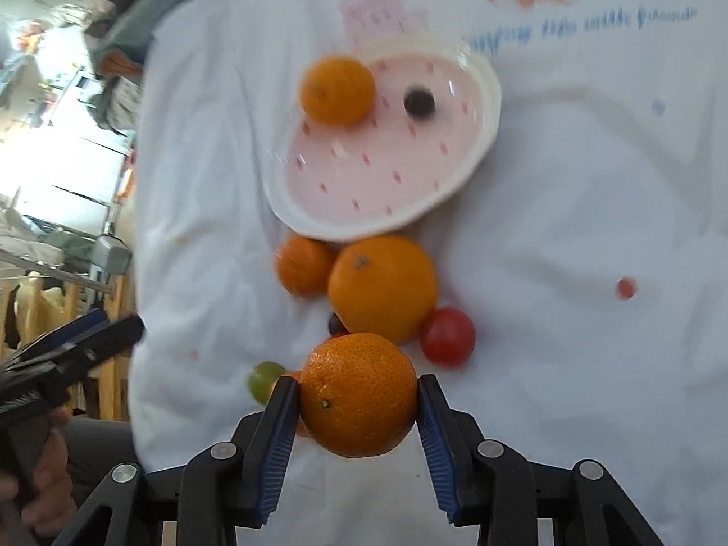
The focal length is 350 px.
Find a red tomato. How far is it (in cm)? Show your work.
Location: (447, 337)
Edge pixels: (438, 366), (458, 309)
Apparent span = √((458 − 438)² + (366 − 309)²) = 60 px
Physical span ≈ 3.2 cm
Distance from the camera = focal length × physical span ÷ apparent span = 350 × 3.2 ÷ 60 = 18.7 cm
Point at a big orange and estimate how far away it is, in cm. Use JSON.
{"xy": [382, 290], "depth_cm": 17.8}
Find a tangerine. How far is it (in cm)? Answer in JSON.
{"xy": [358, 394], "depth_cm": 10.3}
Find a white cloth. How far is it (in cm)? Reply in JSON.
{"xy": [624, 373], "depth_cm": 12.5}
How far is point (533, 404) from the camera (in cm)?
15.0
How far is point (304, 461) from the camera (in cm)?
20.5
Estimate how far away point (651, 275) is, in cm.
12.7
